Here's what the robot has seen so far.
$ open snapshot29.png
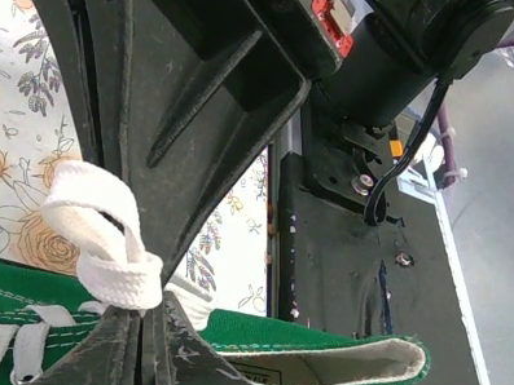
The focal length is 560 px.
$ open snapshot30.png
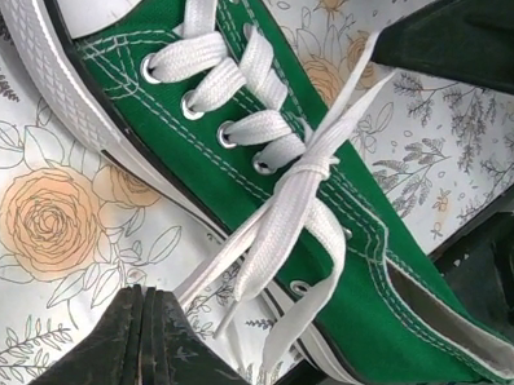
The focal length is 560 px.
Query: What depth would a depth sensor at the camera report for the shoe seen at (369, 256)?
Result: I'd say 0.223 meters.
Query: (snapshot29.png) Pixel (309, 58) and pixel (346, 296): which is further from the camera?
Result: Pixel (346, 296) is more distant.
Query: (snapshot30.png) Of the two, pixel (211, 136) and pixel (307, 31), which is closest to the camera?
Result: Pixel (211, 136), by the look of it.
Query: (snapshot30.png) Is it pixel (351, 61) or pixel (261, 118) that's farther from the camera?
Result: That would be pixel (351, 61).
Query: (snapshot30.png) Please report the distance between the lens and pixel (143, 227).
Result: It's 0.217 meters away.
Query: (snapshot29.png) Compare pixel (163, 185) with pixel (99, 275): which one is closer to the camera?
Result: Pixel (99, 275) sits closer.
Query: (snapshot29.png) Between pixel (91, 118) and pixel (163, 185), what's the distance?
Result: About 0.026 meters, straight-line.
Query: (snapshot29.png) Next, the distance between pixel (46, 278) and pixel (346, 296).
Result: ~0.179 meters
